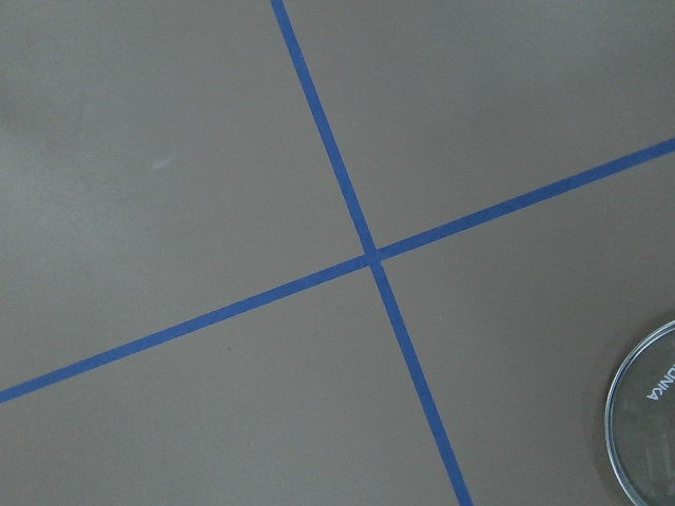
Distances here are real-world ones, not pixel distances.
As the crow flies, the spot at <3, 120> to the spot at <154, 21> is 166 mm.
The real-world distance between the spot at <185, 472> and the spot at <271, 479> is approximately 73 mm.
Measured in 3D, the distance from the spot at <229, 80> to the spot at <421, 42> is 167 mm.
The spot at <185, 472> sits 406 mm from the camera.
